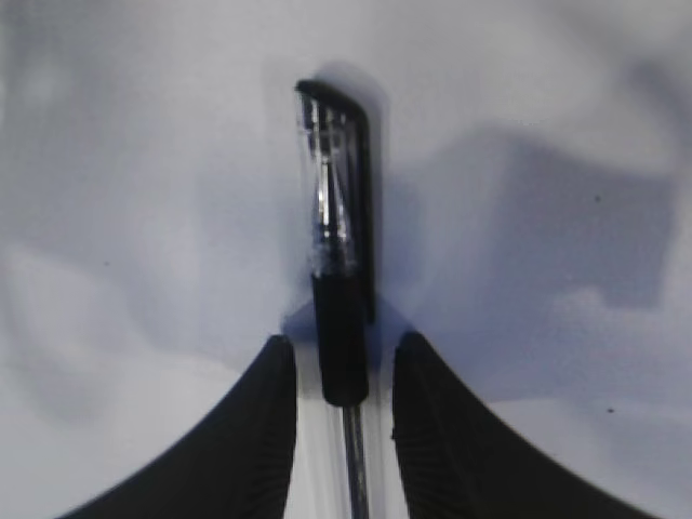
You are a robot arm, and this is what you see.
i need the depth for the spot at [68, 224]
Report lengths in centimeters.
11.7cm
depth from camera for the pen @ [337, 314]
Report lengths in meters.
0.108m
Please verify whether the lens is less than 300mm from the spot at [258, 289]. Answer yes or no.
yes
